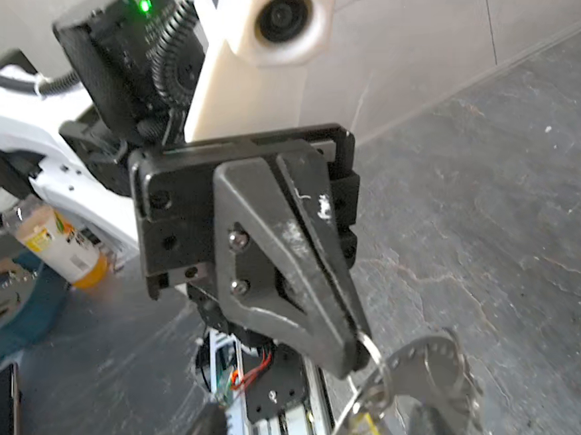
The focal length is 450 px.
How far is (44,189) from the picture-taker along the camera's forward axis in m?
0.417

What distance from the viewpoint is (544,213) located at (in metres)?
0.493

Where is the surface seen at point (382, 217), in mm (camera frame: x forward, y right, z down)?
(601, 125, -2)

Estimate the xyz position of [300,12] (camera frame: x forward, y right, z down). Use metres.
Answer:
(0.145, 0.003, -0.065)

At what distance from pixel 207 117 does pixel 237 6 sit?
0.184ft

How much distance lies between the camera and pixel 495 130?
604mm

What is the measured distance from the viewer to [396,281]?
20.88 inches

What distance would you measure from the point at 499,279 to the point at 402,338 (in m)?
0.119

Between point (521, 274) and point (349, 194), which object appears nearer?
point (349, 194)

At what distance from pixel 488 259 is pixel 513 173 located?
0.125 m

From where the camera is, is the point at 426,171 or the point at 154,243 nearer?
the point at 154,243

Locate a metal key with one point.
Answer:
(433, 369)

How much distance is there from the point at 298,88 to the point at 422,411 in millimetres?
132

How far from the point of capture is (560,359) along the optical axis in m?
0.402

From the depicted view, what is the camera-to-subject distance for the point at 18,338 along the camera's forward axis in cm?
74.2

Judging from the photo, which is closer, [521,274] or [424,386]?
[424,386]

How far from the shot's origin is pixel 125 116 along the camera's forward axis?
23.7cm

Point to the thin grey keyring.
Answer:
[383, 372]

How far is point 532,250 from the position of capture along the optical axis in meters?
0.474
